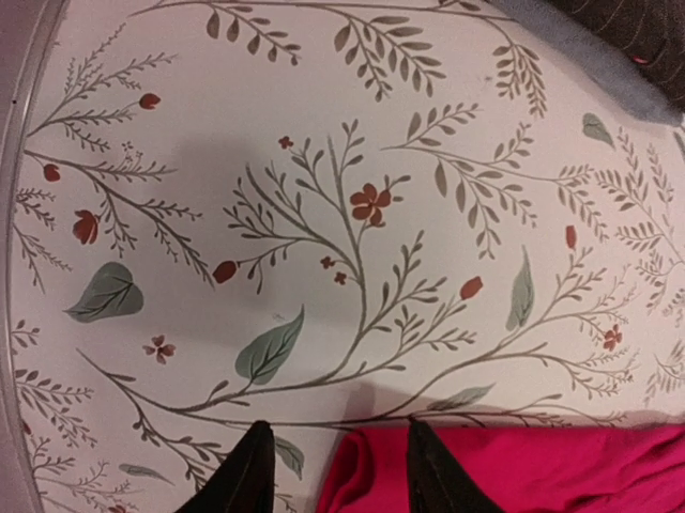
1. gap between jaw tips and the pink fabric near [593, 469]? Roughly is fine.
157 millimetres
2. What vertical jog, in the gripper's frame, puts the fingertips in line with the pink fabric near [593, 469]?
78 millimetres down
